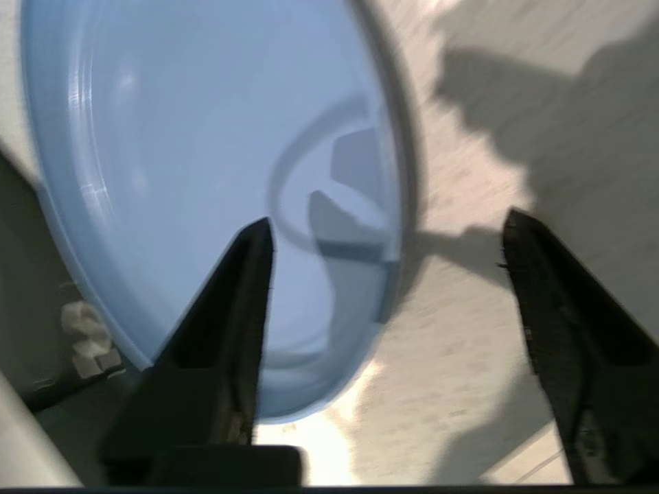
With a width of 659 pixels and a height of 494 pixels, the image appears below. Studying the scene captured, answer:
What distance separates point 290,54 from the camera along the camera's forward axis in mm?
143

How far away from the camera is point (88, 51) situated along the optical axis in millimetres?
194

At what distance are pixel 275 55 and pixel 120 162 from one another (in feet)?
0.339

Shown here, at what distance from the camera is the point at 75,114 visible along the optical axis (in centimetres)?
20.9

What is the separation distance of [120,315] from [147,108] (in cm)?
11.0

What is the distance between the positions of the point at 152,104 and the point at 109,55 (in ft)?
0.095

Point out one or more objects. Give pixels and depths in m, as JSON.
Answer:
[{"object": "light-blue plate", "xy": [187, 158], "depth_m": 0.185}]

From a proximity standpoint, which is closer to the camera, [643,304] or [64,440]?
[643,304]

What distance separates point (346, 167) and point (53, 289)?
0.299m

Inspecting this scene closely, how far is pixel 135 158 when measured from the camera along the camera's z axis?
0.203 m

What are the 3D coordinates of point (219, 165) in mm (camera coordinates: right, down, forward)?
(-42, -32, 175)

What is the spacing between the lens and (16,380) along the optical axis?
1.479 feet

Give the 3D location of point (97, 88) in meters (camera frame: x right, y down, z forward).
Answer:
(-0.100, -0.069, 0.199)

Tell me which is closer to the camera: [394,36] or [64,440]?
[394,36]

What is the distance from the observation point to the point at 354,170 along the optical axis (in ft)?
0.476

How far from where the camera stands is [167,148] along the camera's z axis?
18.9 centimetres

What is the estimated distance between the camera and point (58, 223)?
9.02 inches

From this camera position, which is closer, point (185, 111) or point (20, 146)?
point (185, 111)
